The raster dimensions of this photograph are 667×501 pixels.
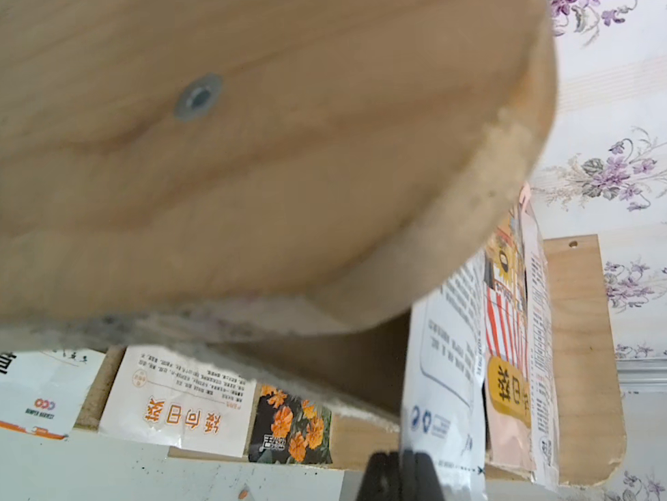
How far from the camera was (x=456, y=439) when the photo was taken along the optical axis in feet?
0.396

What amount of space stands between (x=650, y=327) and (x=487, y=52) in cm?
82.0

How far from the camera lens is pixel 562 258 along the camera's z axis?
41.4 centimetres

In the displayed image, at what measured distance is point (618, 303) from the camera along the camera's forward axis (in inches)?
26.26

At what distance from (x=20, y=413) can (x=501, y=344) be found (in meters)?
0.234

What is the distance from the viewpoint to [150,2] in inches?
4.62

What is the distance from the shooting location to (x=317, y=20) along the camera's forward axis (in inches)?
3.00

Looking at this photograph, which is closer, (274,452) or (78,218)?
(78,218)

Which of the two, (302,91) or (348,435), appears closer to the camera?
(302,91)

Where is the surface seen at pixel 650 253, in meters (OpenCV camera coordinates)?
(0.434, 0.004, 0.568)

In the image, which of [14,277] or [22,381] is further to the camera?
[22,381]

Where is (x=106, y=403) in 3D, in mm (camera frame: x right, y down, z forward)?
(-122, 78, 287)

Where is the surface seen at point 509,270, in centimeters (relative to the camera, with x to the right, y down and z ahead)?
(10.0, 1.0, 24.8)

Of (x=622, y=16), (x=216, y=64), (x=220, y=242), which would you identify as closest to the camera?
(x=220, y=242)

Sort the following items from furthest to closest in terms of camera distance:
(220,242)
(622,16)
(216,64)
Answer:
(622,16)
(216,64)
(220,242)

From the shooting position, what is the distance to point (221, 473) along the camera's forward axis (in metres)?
0.641

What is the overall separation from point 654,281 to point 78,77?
725 millimetres

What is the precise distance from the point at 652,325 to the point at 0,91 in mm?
830

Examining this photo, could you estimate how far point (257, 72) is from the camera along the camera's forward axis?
79 mm

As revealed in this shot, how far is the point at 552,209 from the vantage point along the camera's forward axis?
55.8cm

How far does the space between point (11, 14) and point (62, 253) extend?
5.35 inches

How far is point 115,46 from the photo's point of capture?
0.115 m

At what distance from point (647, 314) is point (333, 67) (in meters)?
0.788
